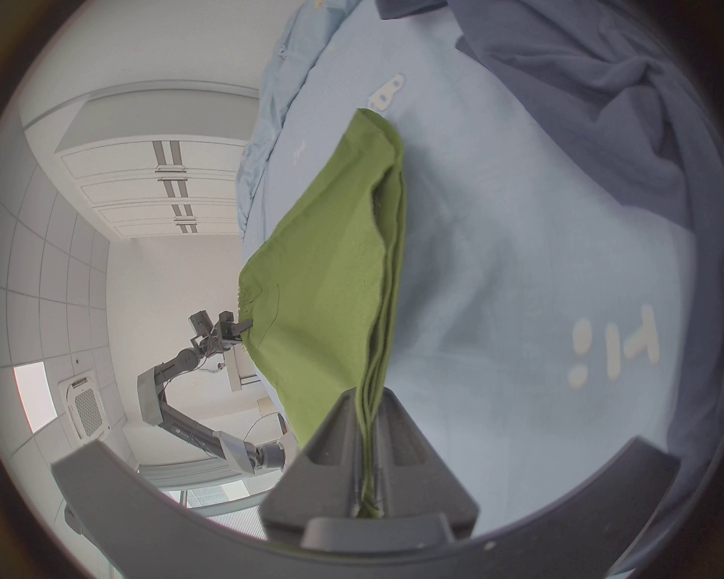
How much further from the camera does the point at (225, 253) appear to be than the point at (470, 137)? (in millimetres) About 2335 millimetres
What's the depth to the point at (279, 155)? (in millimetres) About 424 millimetres
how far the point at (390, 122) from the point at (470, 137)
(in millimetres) About 80 millimetres
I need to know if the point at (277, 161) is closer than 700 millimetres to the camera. Yes
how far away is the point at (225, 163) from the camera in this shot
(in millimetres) About 1068 millimetres
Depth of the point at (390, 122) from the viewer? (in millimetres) About 136 millimetres
